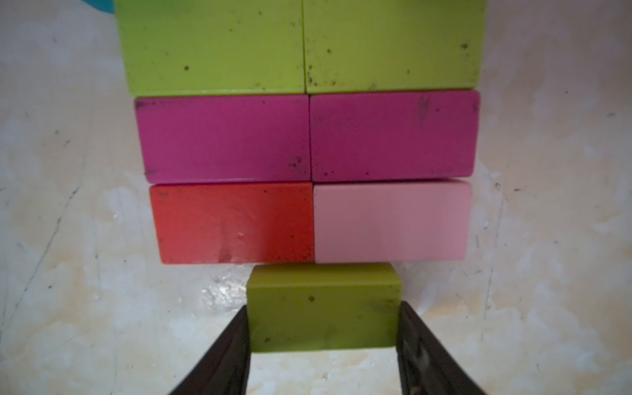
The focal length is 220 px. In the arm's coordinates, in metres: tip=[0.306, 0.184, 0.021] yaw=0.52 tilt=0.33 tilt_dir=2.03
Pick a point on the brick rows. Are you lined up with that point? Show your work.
Brick rows: pixel (307, 137)
Spot straight below the gripper: (319, 320)
Offset right in the picture ≈ -0.005 m
Offset up in the picture ≈ 0.071 m
Picture right, in the arm's axes = (cos(yaw), sin(yaw)) = (cos(0.52), sin(0.52)) = (0.868, 0.497)
Picture up, in the arm's axes = (-sin(yaw), cos(yaw)) = (-0.497, 0.868)
Move = offset right × picture right + offset up × picture up = -0.005 × (0.868, 0.497) + 0.071 × (-0.497, 0.868) = (-0.040, 0.059) m
New position = tip + move = (0.306, 0.184) + (-0.040, 0.059) = (0.266, 0.243) m
Length of the move = √((-0.040)² + 0.059²) = 0.071 m
Lined up (within 0.02 m)? 0.071 ≥ 0.02, so no
